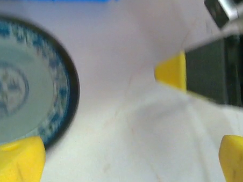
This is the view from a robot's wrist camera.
### Still short of the dark teal patterned plate @ column 5, row 85 after the jaws advance 0.2 m straight ahead?
1. Yes
2. No
2

### In this wrist-cam shot, is the dark teal patterned plate @ column 5, row 85 on the left or the right side of the fingers?
1. left
2. right
1

